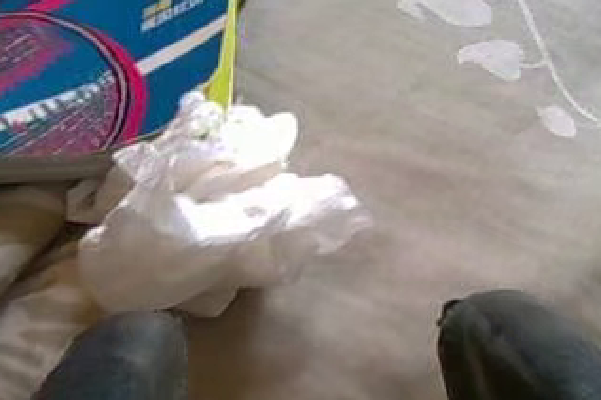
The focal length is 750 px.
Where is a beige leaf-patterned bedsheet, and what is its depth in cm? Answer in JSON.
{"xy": [588, 74], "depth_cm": 16.6}
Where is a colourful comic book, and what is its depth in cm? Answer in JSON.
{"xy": [16, 16], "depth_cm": 15.6}
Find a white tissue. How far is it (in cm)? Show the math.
Location: (200, 211)
Endpoints: (97, 301), (293, 148)
Apparent size = sqrt((293 - 97)^2 + (301 - 148)^2) = 249 px
Real size: about 4.8 cm
Distance from the camera = focal length * real size / apparent size = 750 * 4.8 / 249 = 14.5 cm
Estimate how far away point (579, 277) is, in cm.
14.2
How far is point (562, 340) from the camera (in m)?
0.075
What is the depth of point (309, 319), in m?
0.148
